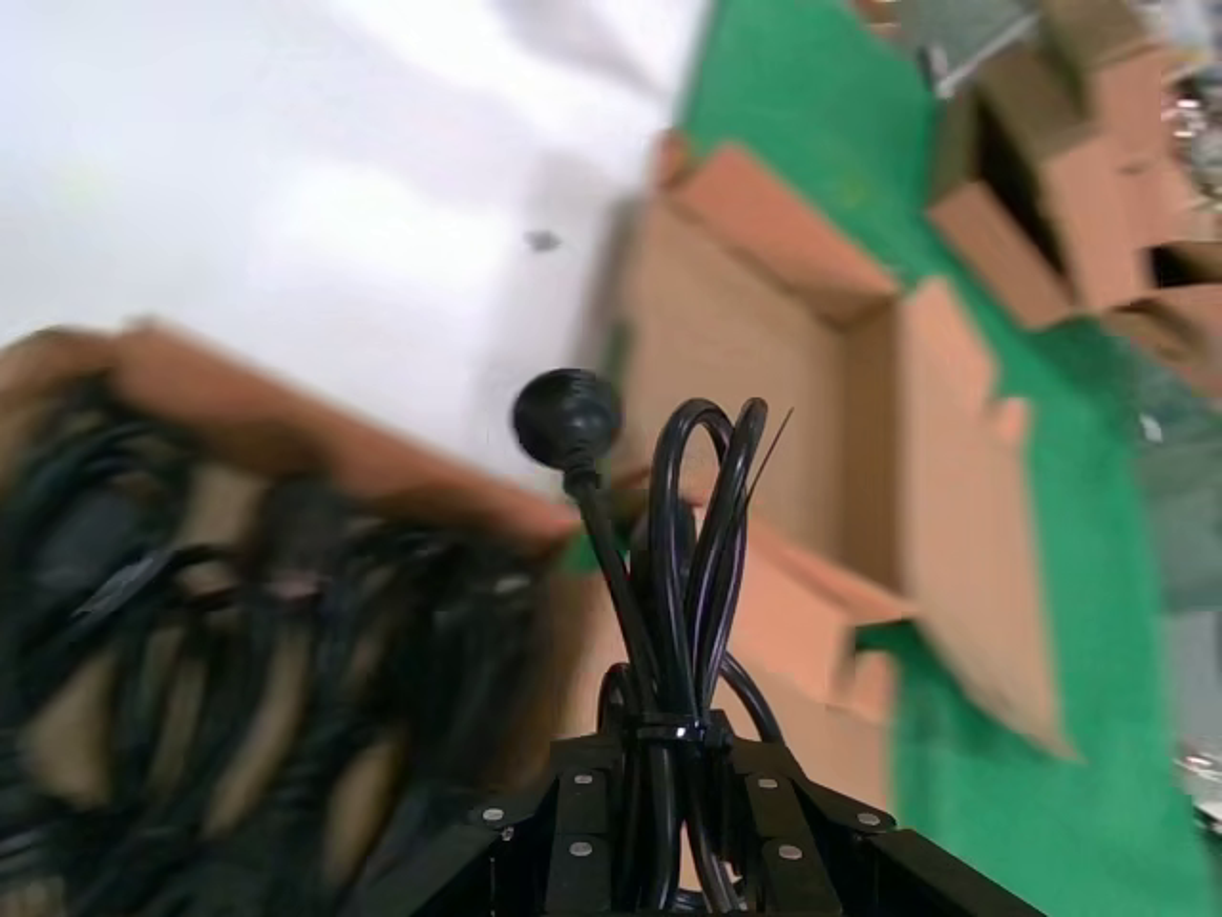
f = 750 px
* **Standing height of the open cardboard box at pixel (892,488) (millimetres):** 57
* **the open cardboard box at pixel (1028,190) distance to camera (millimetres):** 696
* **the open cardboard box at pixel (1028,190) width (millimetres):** 154
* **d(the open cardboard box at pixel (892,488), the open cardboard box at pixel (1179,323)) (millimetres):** 479
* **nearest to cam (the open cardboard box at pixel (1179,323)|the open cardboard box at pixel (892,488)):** open cardboard box at pixel (892,488)
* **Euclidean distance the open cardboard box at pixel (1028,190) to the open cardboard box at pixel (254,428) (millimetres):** 714
